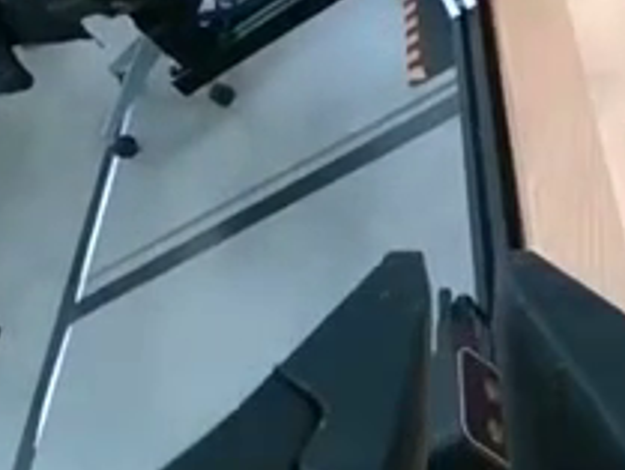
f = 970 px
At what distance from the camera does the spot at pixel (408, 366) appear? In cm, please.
roughly 8 centimeters
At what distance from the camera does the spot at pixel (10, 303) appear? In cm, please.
roughly 287 centimeters
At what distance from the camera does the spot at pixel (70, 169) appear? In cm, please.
roughly 319 centimeters
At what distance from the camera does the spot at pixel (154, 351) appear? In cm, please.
roughly 223 centimeters
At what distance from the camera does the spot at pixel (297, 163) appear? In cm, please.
roughly 229 centimeters
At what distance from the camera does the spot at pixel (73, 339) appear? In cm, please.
roughly 250 centimeters
